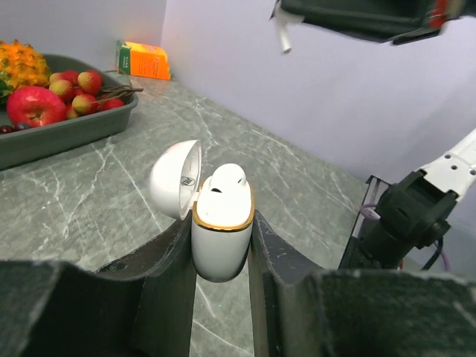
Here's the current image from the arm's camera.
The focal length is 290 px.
### Give me the range from the camera to the charging case. Report lengths in metres. Leave out the unit.
0.108

### Please work out how wide the earbud at (x=228, y=178) is. Report lengths in metres. Leave out the unit.
0.015

